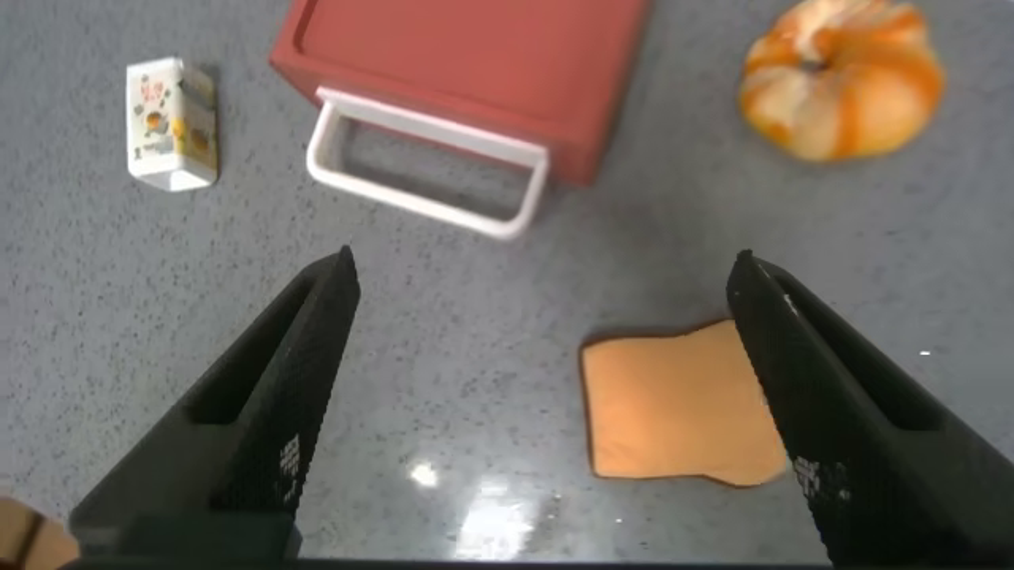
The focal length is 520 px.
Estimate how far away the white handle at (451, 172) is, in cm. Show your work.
Real span ≈ 15.0 cm
Edges: (313, 135), (539, 197)
Apparent span = √((539 − 313)² + (197 − 135)²) = 234 px
Depth = focal length × real span ÷ apparent span = 520 × 15.0 ÷ 234 = 33.3 cm
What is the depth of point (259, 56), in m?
0.387
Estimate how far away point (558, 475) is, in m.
0.327
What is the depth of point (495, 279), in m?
0.346
